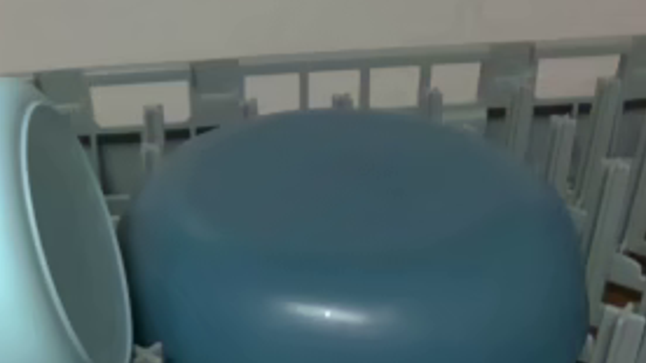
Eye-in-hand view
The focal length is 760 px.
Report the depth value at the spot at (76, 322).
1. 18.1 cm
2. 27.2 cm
1

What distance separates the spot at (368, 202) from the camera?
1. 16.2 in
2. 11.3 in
2

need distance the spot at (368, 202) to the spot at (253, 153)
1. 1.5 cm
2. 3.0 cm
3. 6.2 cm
3

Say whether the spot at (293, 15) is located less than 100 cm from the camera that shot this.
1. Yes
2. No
1

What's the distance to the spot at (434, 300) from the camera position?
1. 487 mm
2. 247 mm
2

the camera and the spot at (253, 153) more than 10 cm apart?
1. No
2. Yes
2

